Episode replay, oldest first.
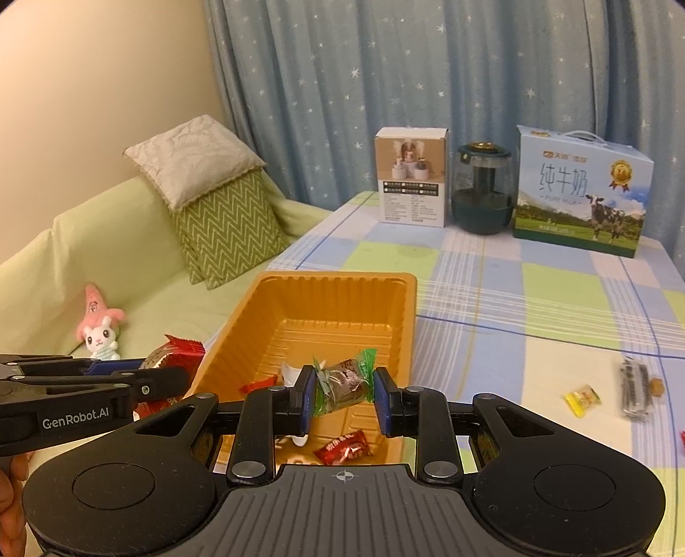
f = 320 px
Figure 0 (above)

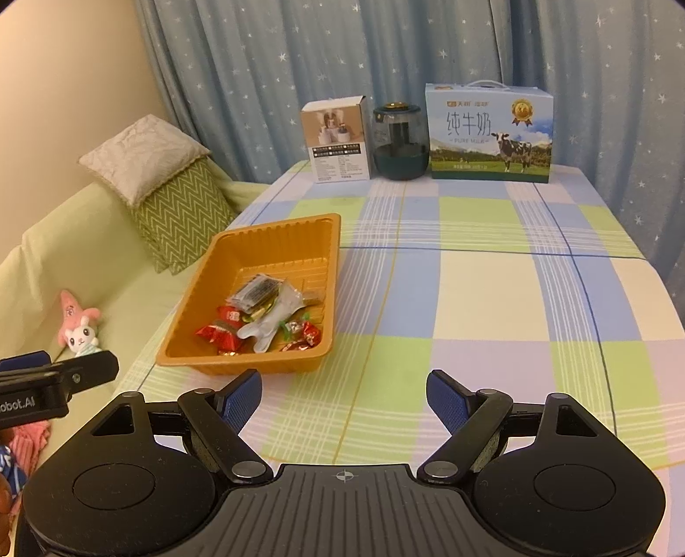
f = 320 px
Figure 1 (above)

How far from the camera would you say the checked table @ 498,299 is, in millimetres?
Approximately 397 mm.
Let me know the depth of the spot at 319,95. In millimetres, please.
1009 mm.
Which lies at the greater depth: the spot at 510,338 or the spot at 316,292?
The spot at 316,292 sits farther back.
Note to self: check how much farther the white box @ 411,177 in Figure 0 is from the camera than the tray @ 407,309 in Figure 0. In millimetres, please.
247 mm.
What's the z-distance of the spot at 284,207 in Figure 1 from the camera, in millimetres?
It's 693 mm away.
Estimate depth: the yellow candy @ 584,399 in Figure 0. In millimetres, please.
It's roughly 265 mm from the lens.
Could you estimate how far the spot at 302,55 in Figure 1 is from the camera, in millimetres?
Around 934 mm.
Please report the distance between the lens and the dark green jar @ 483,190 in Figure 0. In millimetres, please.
545 mm or so.
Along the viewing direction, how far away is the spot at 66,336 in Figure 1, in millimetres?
Close to 914 mm.
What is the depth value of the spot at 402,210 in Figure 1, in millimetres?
Depth: 602 mm.
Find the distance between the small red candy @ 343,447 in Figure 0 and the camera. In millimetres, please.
272 mm, roughly.
